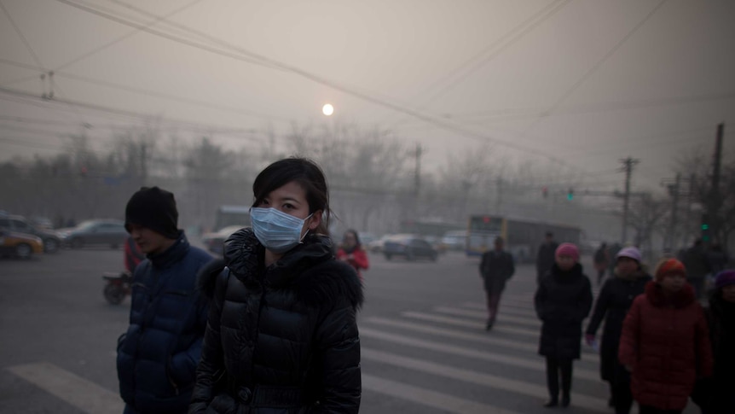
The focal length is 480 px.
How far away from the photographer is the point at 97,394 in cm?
511

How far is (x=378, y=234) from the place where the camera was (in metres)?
68.6

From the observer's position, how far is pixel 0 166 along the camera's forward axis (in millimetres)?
31000

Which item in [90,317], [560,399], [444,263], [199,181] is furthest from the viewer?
[199,181]

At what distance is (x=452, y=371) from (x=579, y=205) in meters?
64.0

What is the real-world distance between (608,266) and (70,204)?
44911mm

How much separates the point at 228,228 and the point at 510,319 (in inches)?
983

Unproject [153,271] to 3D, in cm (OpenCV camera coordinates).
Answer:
(-121, 37, 269)

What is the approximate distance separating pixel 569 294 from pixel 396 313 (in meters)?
6.21

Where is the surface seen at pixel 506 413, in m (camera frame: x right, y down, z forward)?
(1.50, 2.24, 5.17)

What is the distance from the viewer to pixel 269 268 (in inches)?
68.4

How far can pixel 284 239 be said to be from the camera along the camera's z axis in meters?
1.79

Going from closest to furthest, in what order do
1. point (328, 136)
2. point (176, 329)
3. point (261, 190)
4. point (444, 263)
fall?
point (261, 190), point (176, 329), point (444, 263), point (328, 136)

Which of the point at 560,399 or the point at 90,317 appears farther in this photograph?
the point at 90,317

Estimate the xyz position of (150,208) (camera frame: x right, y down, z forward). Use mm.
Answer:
(-1247, 10, 2738)

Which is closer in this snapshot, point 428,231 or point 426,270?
point 426,270

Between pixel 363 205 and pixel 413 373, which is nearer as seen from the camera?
pixel 413 373

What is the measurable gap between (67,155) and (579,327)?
101ft

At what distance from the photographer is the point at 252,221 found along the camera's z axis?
1837 mm

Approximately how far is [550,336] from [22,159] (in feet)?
112

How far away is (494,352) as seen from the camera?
7.95 meters

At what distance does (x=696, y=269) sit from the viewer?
1341 cm

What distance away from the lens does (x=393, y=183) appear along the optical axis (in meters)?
58.2
